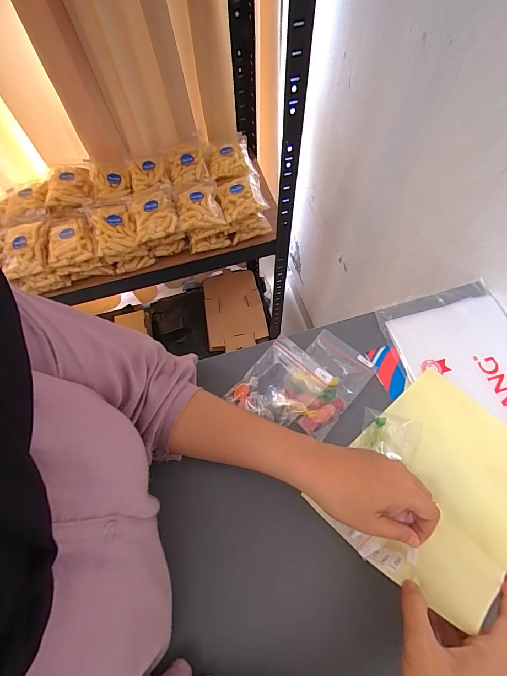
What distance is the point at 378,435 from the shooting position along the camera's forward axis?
36.0cm

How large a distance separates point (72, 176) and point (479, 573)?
2.922 feet

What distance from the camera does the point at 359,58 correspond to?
0.600 m

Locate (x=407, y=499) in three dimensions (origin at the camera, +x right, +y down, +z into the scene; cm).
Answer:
(12.3, 12.8, 27.3)

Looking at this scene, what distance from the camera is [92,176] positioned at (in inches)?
29.50

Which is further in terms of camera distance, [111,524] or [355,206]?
[355,206]

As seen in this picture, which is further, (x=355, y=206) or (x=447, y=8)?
(x=355, y=206)

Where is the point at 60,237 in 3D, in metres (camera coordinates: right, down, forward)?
(-0.370, -0.192, 0.656)

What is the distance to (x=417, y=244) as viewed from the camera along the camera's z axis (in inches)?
22.63

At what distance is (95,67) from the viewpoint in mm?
697

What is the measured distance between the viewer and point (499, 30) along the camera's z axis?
345 mm

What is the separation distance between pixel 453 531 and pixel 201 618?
0.248 meters

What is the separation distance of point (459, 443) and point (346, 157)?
0.640 meters

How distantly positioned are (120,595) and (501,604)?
278mm

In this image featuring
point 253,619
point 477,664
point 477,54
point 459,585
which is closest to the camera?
point 477,664

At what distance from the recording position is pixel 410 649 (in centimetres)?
22.6

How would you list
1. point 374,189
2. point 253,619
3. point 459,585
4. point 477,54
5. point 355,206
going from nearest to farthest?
1. point 459,585
2. point 253,619
3. point 477,54
4. point 374,189
5. point 355,206

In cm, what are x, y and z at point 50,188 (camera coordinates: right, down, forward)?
(-41.7, -30.7, 70.5)

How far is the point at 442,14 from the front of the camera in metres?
0.410

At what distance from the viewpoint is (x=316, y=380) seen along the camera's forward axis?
0.384 m

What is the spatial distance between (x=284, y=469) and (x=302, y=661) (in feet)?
0.568

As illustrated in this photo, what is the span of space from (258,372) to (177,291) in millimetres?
1032
